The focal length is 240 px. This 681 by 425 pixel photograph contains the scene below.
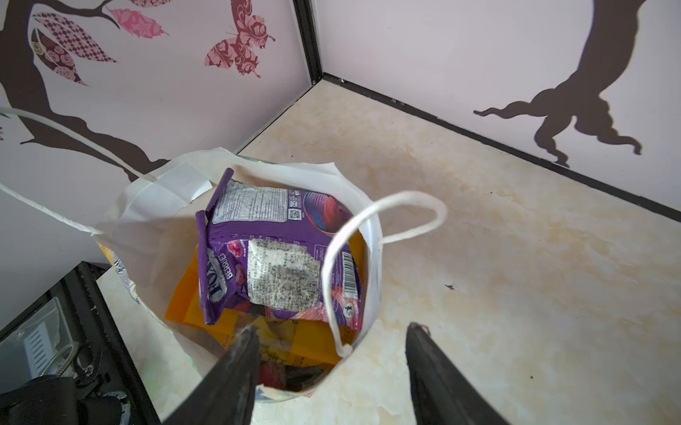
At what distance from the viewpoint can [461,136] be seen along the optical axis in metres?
0.52

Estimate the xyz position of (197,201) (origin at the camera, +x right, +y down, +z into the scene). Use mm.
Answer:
(-147, 0, 265)

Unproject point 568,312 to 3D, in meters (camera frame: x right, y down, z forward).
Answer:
(0.332, 0.145, 0.333)

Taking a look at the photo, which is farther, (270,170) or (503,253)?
(503,253)

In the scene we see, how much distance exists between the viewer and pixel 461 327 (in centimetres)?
34.4

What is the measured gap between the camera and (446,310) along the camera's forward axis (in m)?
0.36

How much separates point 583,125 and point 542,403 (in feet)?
1.36

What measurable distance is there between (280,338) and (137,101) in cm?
50.7

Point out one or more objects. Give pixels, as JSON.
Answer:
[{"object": "handles", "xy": [409, 195]}]

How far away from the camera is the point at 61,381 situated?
0.912 feet

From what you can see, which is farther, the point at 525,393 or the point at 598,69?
the point at 598,69

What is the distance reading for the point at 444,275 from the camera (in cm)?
38.2

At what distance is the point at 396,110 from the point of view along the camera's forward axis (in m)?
0.58

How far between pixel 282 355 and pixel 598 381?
1.281 feet

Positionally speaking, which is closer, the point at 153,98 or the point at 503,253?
the point at 503,253

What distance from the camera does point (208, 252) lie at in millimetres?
185

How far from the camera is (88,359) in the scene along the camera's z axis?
395mm

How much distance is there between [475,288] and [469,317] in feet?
0.14
